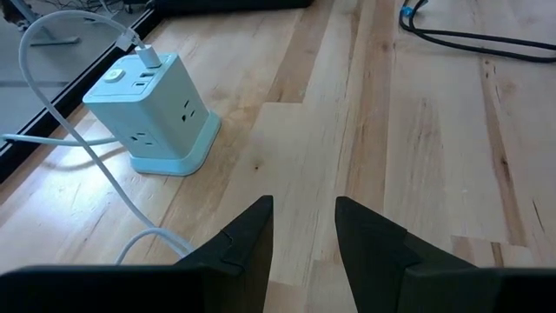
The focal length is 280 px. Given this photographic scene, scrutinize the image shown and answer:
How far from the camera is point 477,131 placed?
0.781 feet

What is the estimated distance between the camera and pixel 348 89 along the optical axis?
0.990ft

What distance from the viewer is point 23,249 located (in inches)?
9.97

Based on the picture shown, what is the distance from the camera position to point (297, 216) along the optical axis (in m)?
0.22

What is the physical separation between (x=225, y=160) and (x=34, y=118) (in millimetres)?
279

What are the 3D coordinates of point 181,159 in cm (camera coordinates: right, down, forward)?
(-9.2, 0.0, 26.2)

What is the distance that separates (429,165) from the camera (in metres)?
0.23

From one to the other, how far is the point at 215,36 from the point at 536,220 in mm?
440

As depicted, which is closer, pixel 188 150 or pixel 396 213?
pixel 396 213

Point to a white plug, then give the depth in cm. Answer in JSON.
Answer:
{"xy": [146, 56], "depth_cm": 22.7}

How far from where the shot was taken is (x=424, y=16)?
363mm

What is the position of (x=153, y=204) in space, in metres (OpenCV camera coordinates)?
(-0.115, 0.042, 0.256)

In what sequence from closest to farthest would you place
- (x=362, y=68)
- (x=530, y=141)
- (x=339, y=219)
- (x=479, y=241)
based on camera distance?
(x=339, y=219) < (x=479, y=241) < (x=530, y=141) < (x=362, y=68)

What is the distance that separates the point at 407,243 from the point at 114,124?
9.72 inches

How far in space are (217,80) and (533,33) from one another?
1.186 feet

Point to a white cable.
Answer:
[52,113]

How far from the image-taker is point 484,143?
0.23 meters

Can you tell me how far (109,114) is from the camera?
228mm

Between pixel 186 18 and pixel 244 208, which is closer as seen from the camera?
pixel 244 208
